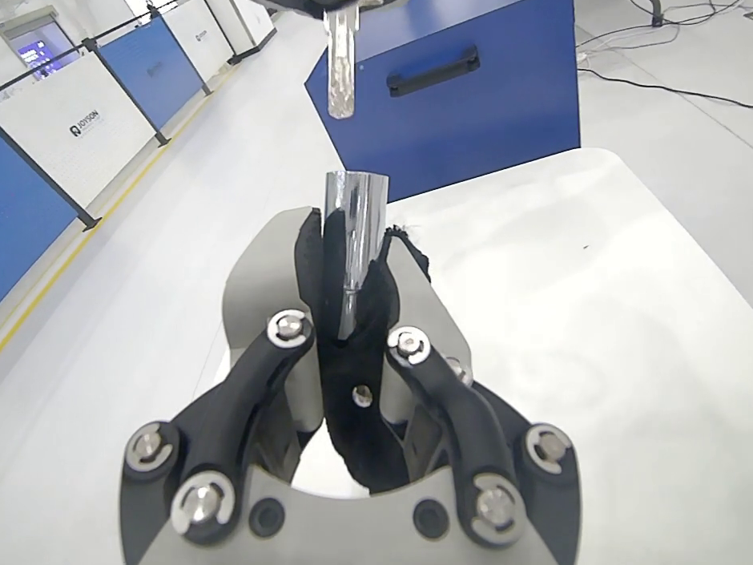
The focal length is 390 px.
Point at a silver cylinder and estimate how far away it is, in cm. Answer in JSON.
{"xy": [353, 192], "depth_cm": 11.6}
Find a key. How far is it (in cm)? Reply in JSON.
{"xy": [342, 22], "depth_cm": 11.5}
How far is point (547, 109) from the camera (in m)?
0.603
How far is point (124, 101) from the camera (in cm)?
379.7
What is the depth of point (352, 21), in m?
0.116
